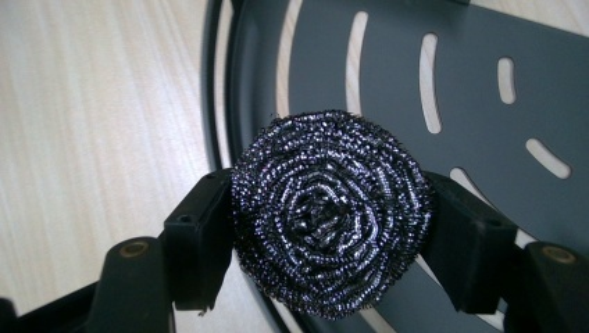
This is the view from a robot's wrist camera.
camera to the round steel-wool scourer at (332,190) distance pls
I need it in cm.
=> about 6.7 cm
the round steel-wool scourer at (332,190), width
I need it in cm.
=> about 4.6 cm
